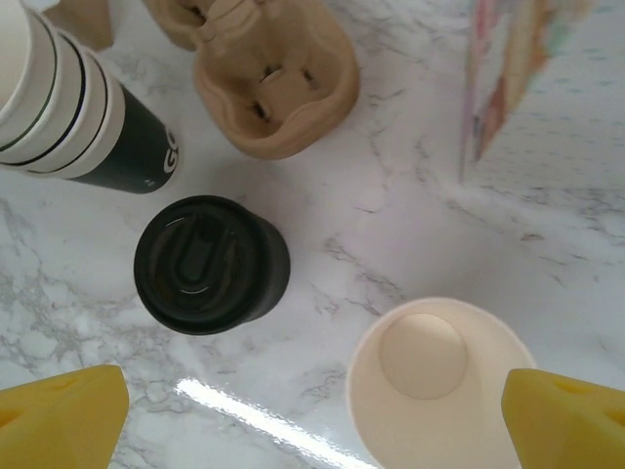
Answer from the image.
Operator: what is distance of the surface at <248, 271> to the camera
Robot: 231 mm
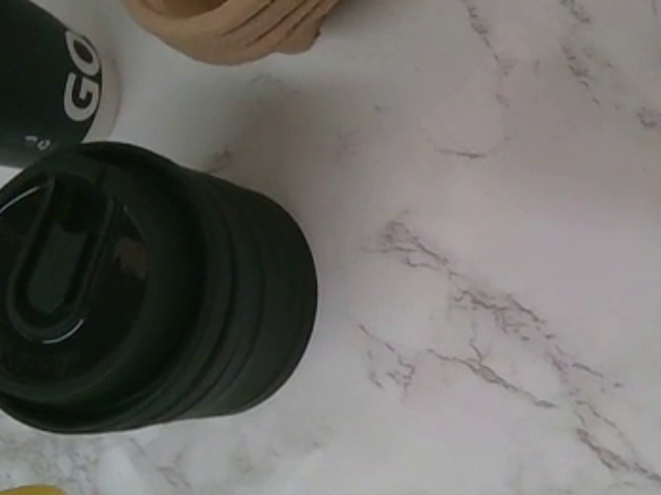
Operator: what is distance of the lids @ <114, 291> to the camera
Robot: 221 mm
